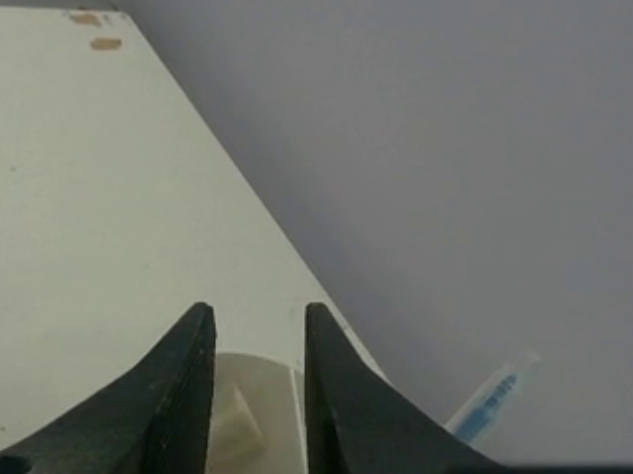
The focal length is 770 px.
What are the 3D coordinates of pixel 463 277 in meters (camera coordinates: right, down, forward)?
(0.094, 0.026, 0.499)

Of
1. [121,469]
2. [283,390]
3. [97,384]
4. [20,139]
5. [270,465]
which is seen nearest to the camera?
[121,469]

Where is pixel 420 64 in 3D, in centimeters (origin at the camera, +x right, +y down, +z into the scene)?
(6.5, -10.8, 48.3)

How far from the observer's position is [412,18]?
1.571 ft

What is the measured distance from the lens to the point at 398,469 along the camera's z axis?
0.076 m

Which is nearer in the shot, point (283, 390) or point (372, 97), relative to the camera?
point (283, 390)

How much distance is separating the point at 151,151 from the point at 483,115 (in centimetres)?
20.2

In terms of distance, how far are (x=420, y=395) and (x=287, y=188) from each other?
0.547ft

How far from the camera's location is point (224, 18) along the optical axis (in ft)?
1.724

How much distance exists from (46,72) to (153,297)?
13.6 centimetres

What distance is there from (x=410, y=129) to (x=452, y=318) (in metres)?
0.126

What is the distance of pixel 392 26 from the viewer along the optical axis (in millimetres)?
484

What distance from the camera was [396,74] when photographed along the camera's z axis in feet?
1.605

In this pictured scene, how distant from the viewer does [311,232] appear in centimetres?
52.7

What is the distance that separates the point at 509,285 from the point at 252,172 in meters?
0.188

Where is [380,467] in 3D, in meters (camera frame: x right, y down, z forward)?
(0.006, 0.023, 0.077)

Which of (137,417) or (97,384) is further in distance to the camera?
(97,384)

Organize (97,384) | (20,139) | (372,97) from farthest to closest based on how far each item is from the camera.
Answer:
(372,97), (20,139), (97,384)

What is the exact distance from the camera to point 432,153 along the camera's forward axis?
1.610ft

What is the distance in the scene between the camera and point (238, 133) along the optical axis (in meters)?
0.535

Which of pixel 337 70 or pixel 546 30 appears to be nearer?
pixel 546 30

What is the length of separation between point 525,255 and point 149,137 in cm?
23.9

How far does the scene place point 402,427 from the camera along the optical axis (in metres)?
0.090
